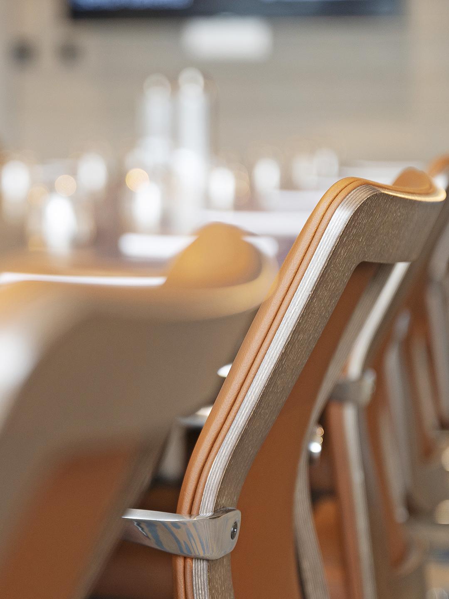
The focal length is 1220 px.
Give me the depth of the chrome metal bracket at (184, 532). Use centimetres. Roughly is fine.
108
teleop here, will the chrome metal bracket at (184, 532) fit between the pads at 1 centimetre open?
no
